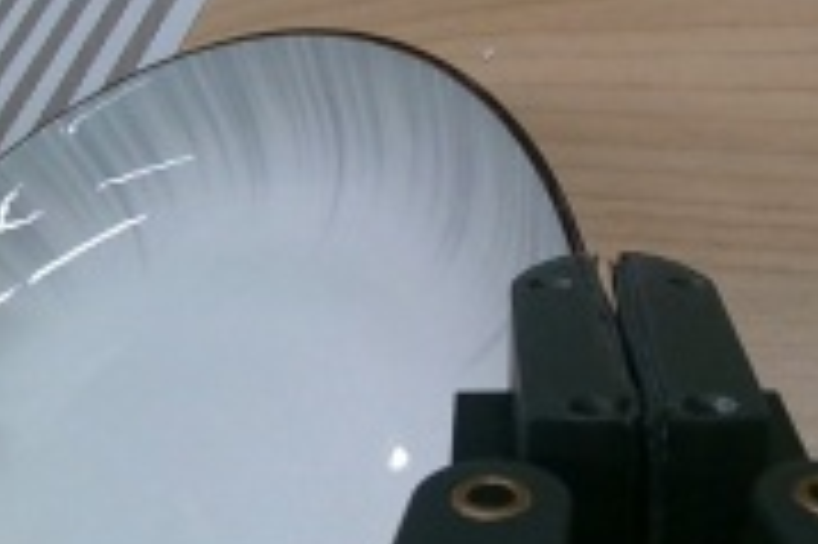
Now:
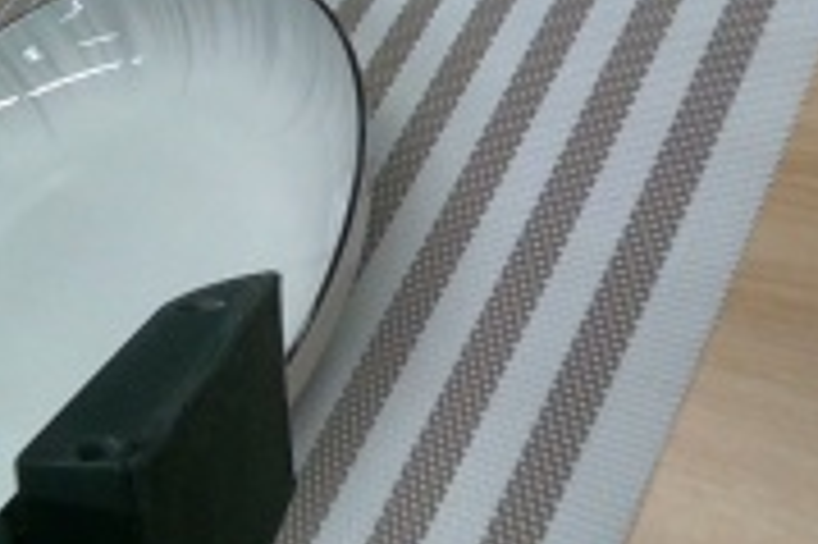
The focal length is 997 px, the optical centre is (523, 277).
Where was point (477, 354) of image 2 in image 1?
out of view
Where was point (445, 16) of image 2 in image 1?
out of view
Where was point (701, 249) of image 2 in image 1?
out of view
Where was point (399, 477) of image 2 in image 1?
out of view
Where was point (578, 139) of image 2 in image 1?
out of view
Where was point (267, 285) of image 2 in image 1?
on the gripper
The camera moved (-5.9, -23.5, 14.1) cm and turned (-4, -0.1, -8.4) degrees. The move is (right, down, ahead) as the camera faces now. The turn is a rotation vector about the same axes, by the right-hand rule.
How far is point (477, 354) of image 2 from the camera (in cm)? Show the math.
Same point in image 1: out of view, so can't triangulate
Depth: about 20.6 cm
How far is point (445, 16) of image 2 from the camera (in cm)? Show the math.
Same point in image 1: out of view, so can't triangulate
Depth: about 26.5 cm
